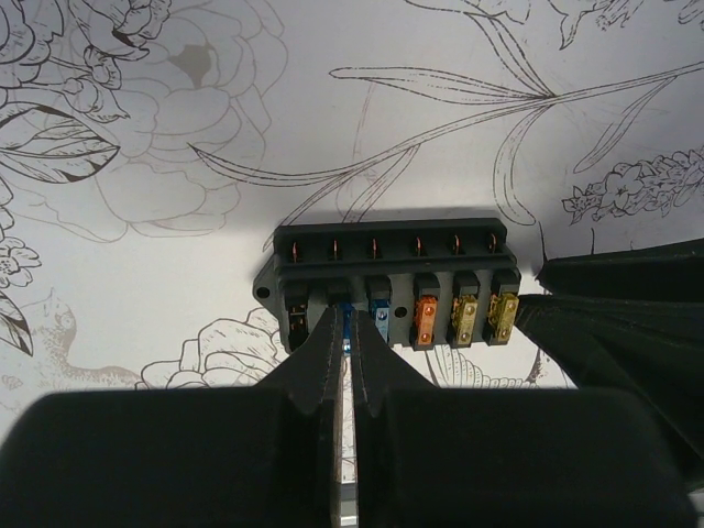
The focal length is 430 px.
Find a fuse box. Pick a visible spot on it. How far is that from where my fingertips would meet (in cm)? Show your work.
Where the fingertips would meet: at (334, 317), depth: about 15.0 cm
Fuse box: at (433, 281), depth: about 15.8 cm
Ahead = object depth - fingertip depth = 15.8 - 15.0 = 0.8 cm
Right of the fingertips: about 3.6 cm
Down from the fingertips: about -1.2 cm
Total distance = sqrt(ahead^2 + right^2 + down^2) = sqrt(0.8^2 + 3.6^2 + (-1.2)^2) = 3.9 cm
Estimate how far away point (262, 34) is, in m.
0.139
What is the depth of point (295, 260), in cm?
16.4
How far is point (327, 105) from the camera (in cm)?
15.2
